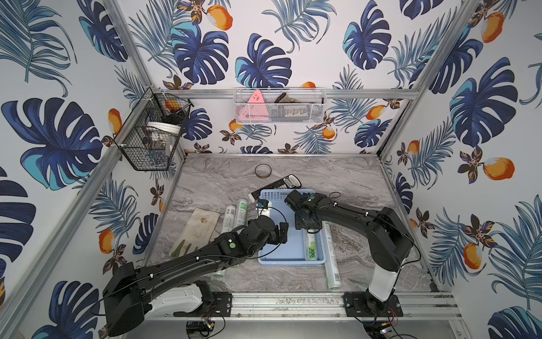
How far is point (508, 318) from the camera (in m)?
0.588
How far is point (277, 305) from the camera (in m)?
0.769
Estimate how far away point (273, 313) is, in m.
0.751
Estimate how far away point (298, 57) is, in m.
0.854
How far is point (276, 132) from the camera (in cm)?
116.8
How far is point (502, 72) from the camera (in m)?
0.622
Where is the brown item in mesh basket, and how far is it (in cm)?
(283, 98), 91.6 cm
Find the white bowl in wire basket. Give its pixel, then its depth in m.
(153, 129), 0.794 m
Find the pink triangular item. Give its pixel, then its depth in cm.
(256, 110), 88.6 cm
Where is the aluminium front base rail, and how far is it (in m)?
(426, 304), 0.774 m
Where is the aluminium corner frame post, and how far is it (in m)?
(466, 12), 0.712 m
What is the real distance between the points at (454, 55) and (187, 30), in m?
1.001
